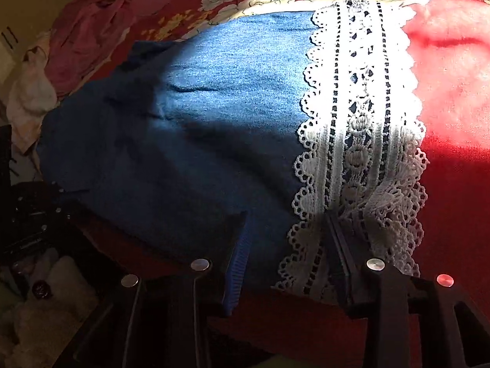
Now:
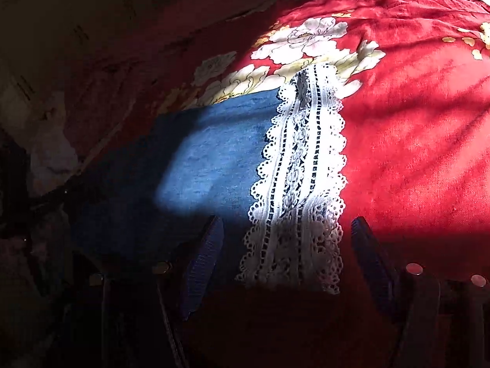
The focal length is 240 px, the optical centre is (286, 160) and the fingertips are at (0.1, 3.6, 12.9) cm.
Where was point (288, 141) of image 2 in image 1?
[343, 47]
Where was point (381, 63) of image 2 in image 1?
[431, 4]
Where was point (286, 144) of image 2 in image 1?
[340, 49]
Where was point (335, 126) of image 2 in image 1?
[400, 42]
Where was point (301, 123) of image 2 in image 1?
[358, 32]
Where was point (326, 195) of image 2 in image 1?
[405, 110]
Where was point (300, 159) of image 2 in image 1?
[366, 68]
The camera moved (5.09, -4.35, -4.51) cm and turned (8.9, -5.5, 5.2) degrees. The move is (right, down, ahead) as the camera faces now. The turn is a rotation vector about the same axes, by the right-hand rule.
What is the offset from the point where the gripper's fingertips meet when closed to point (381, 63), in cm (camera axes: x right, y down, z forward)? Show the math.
Match in image 1: (431, 4)
Lens distortion: too large to triangulate
Estimated depth ≈ 23.0 cm
Right of the camera ≈ 10.3 cm
Down from the camera ≈ -10.4 cm
From the fingertips = (right, down, depth) − fingertips = (10.3, -10.4, 23.0) − (0.1, 3.6, 12.9) = (10.2, -14.0, 10.1) cm
Would closing now pinch that exact spot? no
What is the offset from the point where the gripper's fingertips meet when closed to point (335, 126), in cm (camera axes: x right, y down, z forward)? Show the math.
Match in image 1: (400, 42)
Lens distortion: too large to triangulate
Estimated depth ≈ 18.6 cm
Right of the camera = (x − centre x) × depth / focal length = (335 − 286) × 18.6 / 240 = 3.8 cm
Down from the camera = (y − centre y) × depth / focal length = (126 − 160) × 18.6 / 240 = -2.6 cm
From the fingertips = (right, down, depth) − fingertips = (3.8, -2.6, 18.6) − (0.1, 3.6, 12.9) = (3.7, -6.2, 5.7) cm
Would closing now pinch that exact spot? no
